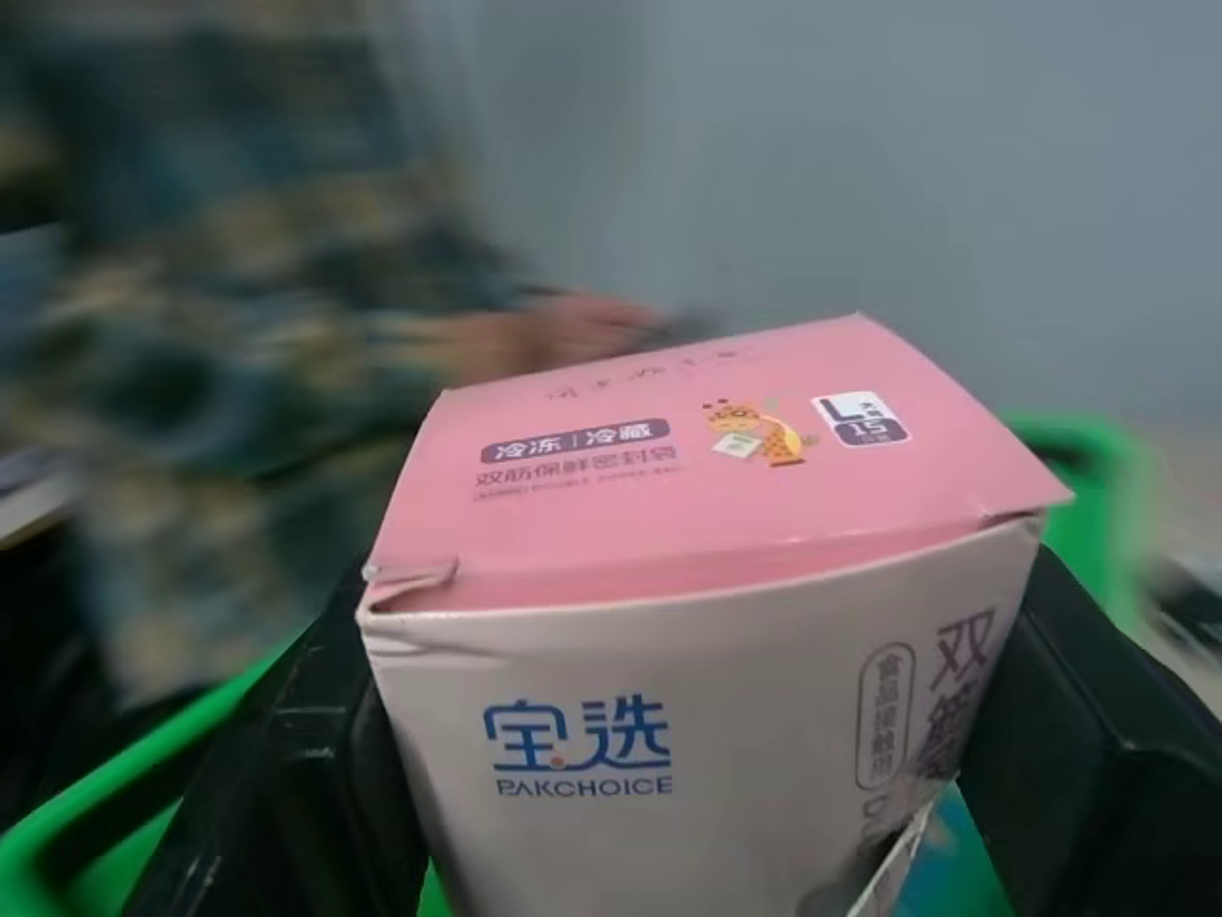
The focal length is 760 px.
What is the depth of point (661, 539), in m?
0.062
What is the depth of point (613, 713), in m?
0.060
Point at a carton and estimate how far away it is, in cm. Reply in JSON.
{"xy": [684, 612], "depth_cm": 5.6}
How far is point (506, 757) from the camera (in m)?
0.063
